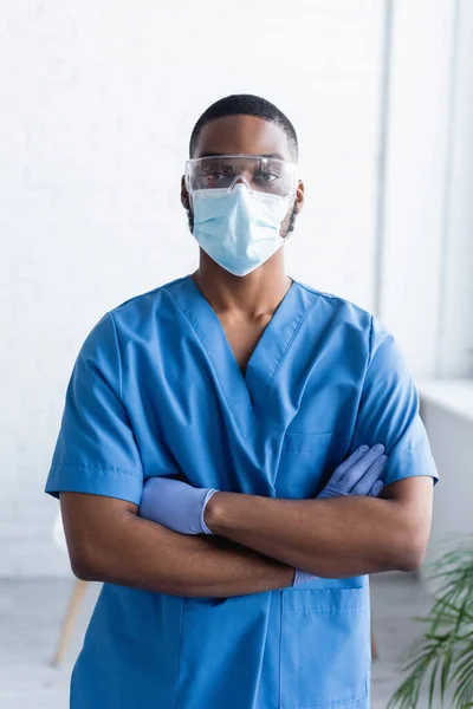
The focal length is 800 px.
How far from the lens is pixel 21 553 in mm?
2805

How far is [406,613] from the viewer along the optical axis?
103 inches

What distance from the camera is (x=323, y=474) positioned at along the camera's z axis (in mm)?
1049

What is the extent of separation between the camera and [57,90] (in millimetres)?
2605

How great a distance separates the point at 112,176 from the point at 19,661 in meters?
1.53

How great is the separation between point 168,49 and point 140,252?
2.19 ft

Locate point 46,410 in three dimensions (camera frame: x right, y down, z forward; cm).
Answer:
(-65, 19, 274)

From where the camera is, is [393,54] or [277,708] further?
[393,54]

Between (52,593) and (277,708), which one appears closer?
(277,708)

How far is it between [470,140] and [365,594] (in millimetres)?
2073

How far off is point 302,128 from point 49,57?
0.86m

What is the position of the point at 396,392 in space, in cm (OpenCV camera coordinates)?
(21, 5, 105)

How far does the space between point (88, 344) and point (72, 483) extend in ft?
0.60

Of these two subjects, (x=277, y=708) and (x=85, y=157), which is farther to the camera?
(x=85, y=157)

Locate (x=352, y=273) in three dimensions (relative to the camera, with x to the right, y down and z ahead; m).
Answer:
(0.41, -0.29, 2.81)

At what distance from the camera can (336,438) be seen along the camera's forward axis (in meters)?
1.05

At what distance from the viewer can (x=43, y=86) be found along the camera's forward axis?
2598mm

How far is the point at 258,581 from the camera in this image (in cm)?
96

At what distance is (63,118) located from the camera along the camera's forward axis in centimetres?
262

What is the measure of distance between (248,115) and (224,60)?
1718 millimetres

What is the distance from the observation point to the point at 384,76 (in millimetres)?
2723
